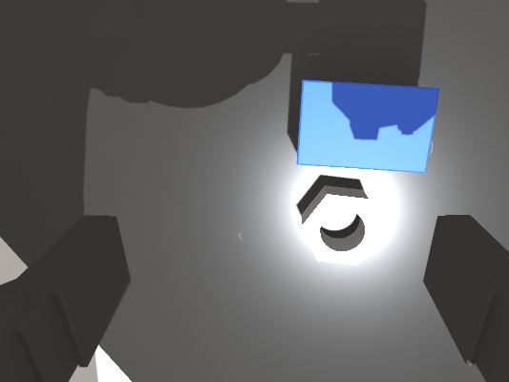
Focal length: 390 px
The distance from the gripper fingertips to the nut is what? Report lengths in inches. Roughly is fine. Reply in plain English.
The straight-line distance between the gripper tips and the nut is 5 inches.
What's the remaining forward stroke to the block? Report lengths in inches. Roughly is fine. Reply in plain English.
Along the gripper's pointing direction, the block lies ahead of the fingertips by 3 inches.
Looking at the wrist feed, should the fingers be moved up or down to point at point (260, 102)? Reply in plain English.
Judging by the wrist camera, the tool tip reaches alignment with point (260, 102) by moving up.
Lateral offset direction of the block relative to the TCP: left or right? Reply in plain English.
With the gripper as reference, the block sits to the right.
